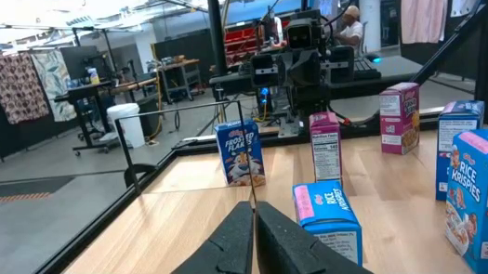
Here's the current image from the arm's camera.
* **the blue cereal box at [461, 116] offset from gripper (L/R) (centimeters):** 27.6 to the right
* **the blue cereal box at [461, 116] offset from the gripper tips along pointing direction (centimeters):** 26.4
